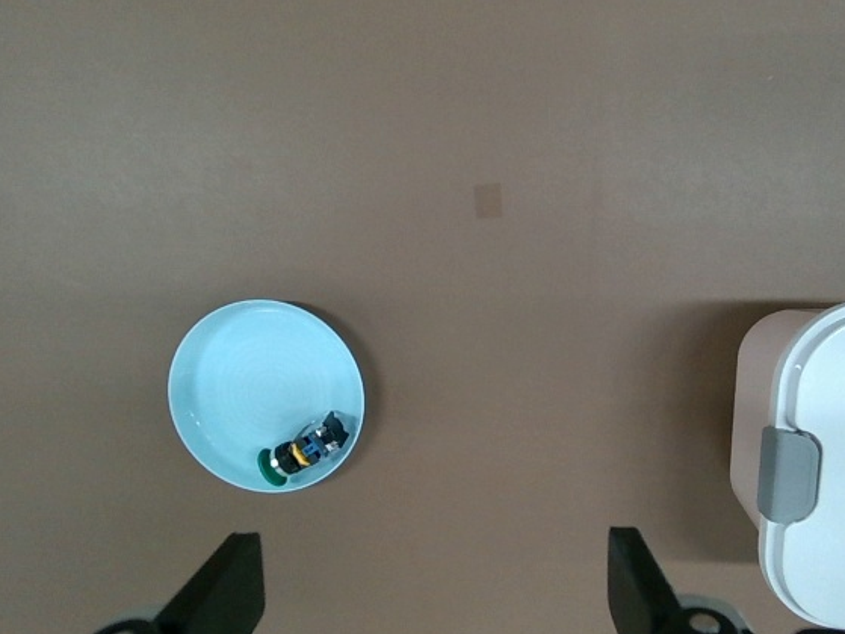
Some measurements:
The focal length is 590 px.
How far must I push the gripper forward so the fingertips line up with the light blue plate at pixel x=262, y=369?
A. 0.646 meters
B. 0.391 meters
B
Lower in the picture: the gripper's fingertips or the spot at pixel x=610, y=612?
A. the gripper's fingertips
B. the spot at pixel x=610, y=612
B
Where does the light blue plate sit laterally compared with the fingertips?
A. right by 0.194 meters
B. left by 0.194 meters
B
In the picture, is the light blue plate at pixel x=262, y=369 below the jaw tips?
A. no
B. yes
A
